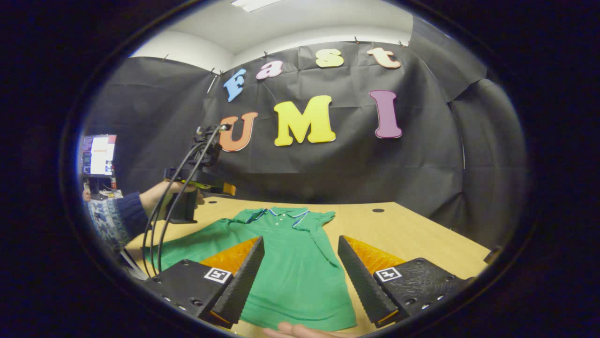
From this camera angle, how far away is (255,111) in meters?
0.90

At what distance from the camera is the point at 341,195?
2.548 ft

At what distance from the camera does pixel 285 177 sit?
84.0 cm

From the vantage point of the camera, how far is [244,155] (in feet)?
2.94

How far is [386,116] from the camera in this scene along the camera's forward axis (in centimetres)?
64.5

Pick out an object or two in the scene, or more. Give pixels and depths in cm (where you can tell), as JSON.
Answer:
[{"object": "patterned sleeve", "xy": [109, 218]}, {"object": "monitor", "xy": [96, 157]}, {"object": "shirt", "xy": [290, 253], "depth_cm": 30.3}]

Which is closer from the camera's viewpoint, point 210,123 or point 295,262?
point 295,262

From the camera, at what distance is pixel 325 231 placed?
0.43 metres

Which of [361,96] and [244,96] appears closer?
[361,96]

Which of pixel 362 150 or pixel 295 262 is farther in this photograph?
pixel 362 150

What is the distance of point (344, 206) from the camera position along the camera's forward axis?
2.332ft

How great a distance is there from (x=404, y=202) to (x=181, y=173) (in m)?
0.92

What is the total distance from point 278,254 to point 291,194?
551mm

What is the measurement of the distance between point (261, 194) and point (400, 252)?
2.630ft

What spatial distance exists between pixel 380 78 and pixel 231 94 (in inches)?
43.68

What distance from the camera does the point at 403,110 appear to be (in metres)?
0.61

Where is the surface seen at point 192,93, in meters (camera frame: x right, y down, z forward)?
(-0.954, -0.793, 0.873)

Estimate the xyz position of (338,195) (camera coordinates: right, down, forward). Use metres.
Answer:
(0.201, 0.136, 0.781)
